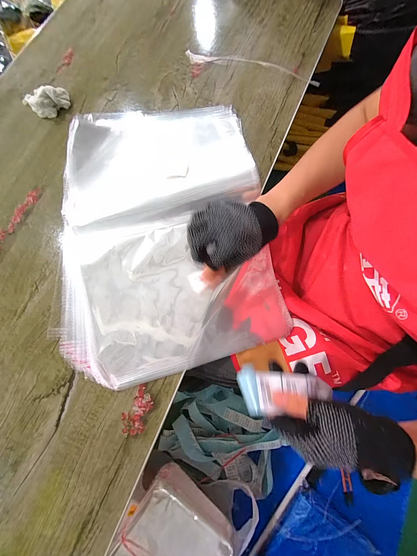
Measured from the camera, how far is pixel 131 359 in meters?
0.303

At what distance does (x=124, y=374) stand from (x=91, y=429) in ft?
0.281

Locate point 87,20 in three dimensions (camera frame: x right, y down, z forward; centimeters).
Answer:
(-27.6, -58.5, 48.6)

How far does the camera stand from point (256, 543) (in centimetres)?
59.8

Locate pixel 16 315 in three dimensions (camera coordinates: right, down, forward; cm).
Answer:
(-29.9, 5.9, 33.4)

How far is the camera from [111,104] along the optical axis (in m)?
0.422

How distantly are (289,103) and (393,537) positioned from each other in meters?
1.185

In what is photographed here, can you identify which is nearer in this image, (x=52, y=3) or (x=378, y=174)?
(x=378, y=174)

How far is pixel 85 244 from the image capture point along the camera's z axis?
34.6cm

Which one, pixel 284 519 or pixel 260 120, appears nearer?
pixel 260 120

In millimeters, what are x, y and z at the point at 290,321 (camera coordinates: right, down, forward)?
(133, 71, 348)

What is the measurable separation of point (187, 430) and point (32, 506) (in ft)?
1.540

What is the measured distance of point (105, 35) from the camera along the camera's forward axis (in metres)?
0.464

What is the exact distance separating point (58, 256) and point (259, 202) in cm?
32.7

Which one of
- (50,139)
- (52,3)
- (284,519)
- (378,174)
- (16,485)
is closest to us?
(378,174)

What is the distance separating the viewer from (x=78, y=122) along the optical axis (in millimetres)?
364

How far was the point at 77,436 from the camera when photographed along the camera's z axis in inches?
11.53

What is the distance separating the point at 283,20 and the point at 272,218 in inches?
20.11

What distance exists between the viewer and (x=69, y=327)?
0.324 meters

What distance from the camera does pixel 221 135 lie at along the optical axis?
0.387 metres

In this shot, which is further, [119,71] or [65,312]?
[119,71]

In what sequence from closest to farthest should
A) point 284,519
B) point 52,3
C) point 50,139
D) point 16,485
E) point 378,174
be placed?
1. point 378,174
2. point 16,485
3. point 50,139
4. point 284,519
5. point 52,3

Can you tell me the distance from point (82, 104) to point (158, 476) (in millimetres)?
901
